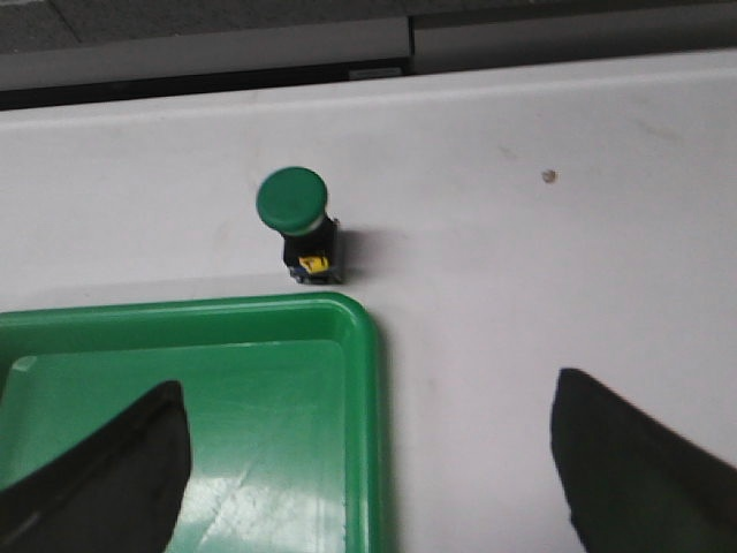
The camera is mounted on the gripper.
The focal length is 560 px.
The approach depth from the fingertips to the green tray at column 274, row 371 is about 18.9cm.
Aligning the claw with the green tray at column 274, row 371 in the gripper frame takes 5.5cm to the left and 10.3cm down.
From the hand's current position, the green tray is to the left.
